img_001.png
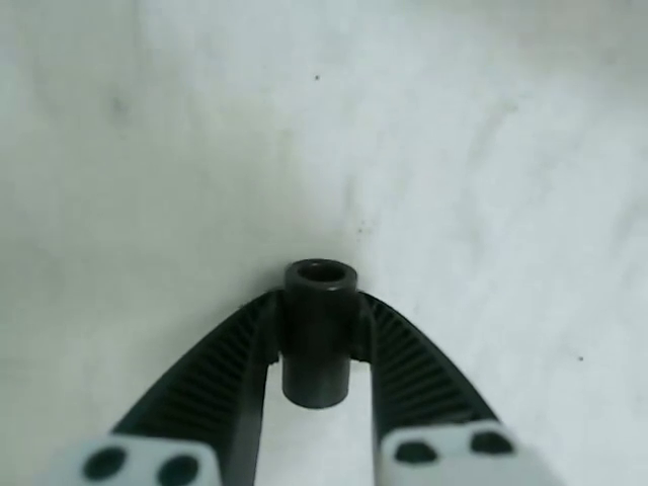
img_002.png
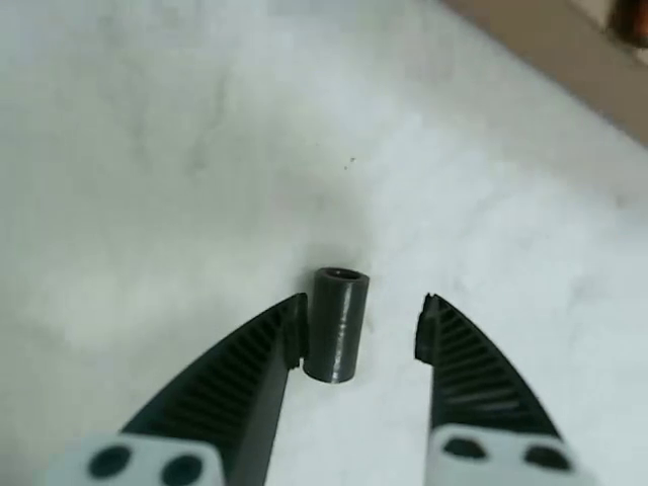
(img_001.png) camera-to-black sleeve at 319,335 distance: 5 in
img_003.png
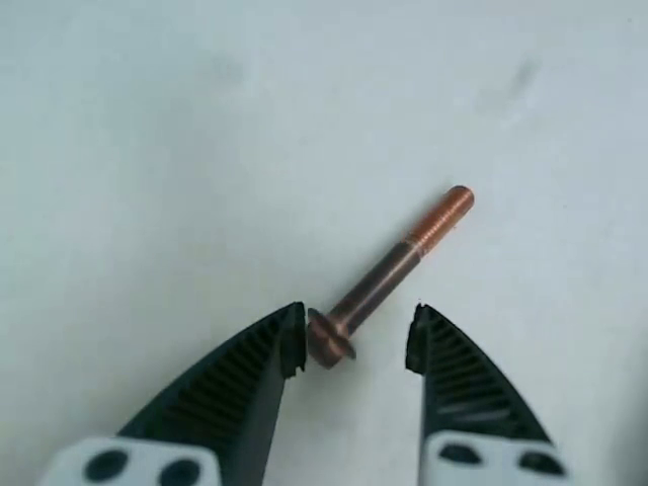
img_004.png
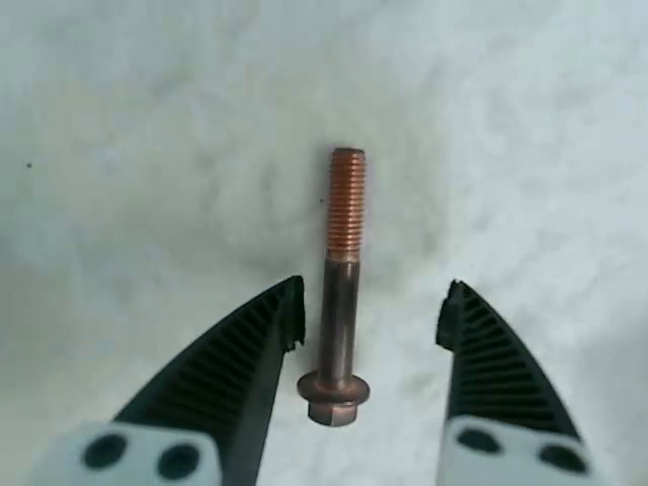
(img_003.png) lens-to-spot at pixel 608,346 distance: 6 in
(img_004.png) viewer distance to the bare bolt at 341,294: 5 in
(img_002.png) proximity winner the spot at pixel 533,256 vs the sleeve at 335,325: the sleeve at 335,325
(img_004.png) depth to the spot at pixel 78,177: 5 in
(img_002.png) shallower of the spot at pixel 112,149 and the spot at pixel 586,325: the spot at pixel 112,149
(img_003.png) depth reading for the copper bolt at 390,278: 6 in
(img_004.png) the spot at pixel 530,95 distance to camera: 5 in
